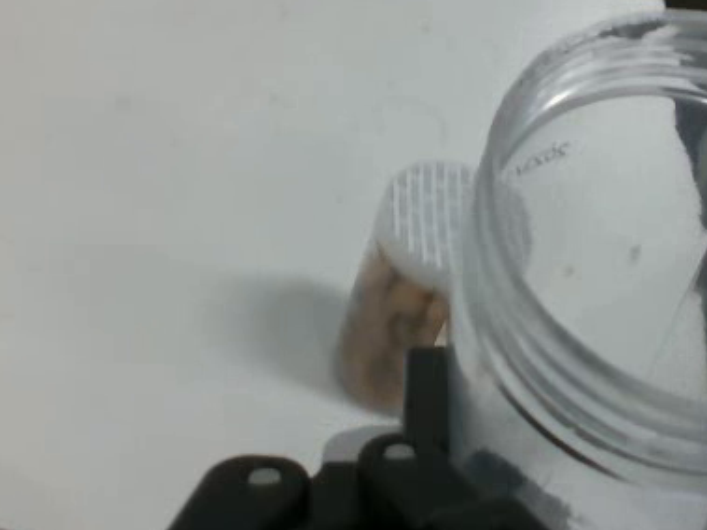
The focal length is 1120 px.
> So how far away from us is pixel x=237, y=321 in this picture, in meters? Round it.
0.56m
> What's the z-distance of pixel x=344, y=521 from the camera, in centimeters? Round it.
14cm
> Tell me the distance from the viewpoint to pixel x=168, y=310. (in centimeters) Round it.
56cm
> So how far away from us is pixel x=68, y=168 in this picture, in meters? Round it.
0.60m
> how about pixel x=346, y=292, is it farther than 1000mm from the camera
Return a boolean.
false
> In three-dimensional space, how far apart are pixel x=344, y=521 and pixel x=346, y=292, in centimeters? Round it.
45cm
